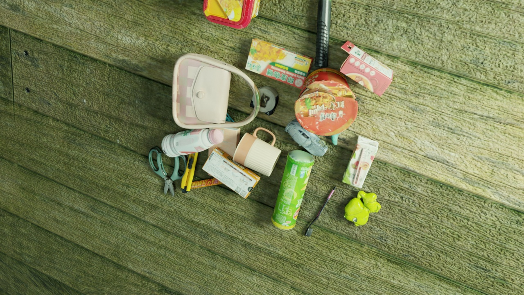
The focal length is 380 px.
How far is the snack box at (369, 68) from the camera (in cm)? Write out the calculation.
Edge pixels: (340, 47), (391, 81)
Physical size parallel to the image plane ≈ 13.4 cm
Size in pixels = √((391 - 340)² + (81 - 47)²) = 61 px
Distance = focal length × physical size / size in pixels = 380 × 13.4 / 61 = 83.5 cm
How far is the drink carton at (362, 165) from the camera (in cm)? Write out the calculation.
Edge pixels: (369, 139), (352, 185)
Physical size parallel to the image plane ≈ 12.4 cm
Size in pixels = √((369 - 352)² + (185 - 139)²) = 49 px
Distance = focal length × physical size / size in pixels = 380 × 12.4 / 49 = 96.2 cm
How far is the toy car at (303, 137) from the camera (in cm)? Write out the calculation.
Edge pixels: (287, 124), (325, 153)
Physical size parallel to the image plane ≈ 12.1 cm
Size in pixels = √((325 - 287)² + (153 - 124)²) = 48 px
Distance = focal length × physical size / size in pixels = 380 × 12.1 / 48 = 95.8 cm
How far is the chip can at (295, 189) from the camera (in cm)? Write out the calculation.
Edge pixels: (303, 150), (280, 228)
Physical size parallel to the image plane ≈ 21.9 cm
Size in pixels = √((303 - 280)² + (228 - 150)²) = 81 px
Distance = focal length × physical size / size in pixels = 380 × 21.9 / 81 = 102.7 cm
